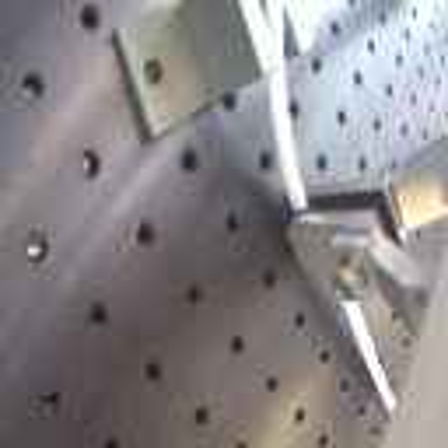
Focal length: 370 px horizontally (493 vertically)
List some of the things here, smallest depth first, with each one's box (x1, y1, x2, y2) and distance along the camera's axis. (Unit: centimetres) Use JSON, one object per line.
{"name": "white plastic strip", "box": [238, 0, 280, 74], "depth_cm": 10.4}
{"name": "metal bracket", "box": [116, 0, 280, 136], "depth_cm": 11.8}
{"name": "white cable", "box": [266, 0, 308, 210], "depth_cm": 14.3}
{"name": "white plastic strip", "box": [343, 301, 399, 413], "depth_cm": 19.3}

